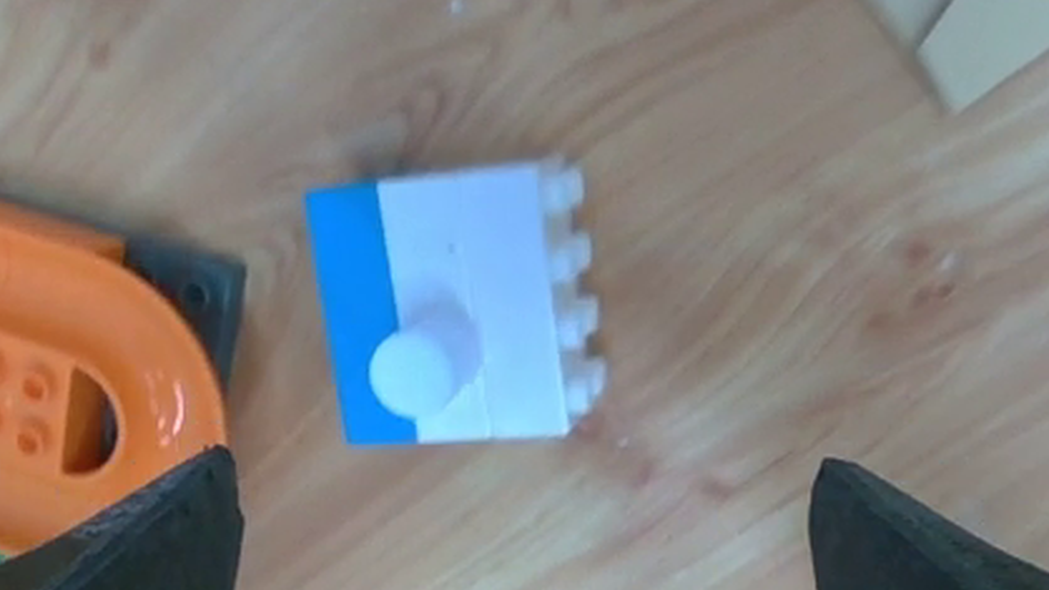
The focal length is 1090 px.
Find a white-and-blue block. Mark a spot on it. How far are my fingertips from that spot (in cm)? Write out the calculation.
Where the fingertips would meet: pixel (526, 482), depth ≈ 14.9 cm
White-and-blue block: pixel (447, 249), depth ≈ 25.2 cm
Ahead = object depth - fingertip depth = 25.2 - 14.9 = 10.3 cm
Right of the fingertips ≈ -1.9 cm
Down from the fingertips ≈ -4.2 cm
Distance = √(ahead² + right² + down²) = √(10.3² + (-1.9)² + (-4.2)²) = 11.3 cm
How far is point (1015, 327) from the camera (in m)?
0.257
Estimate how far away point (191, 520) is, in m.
0.126
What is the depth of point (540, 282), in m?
0.249
